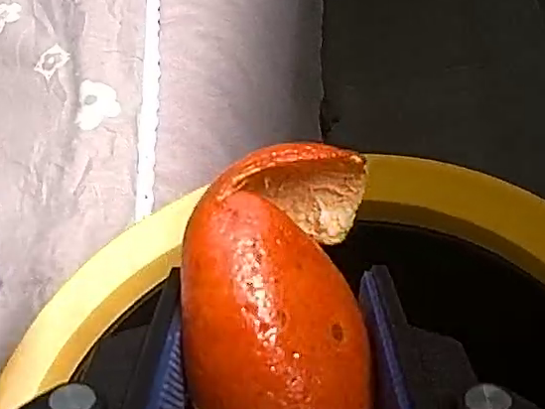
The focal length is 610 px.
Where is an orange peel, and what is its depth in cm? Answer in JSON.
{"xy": [277, 338], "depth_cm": 9.0}
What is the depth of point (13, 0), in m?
0.62
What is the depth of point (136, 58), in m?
0.47
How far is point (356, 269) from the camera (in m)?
0.25
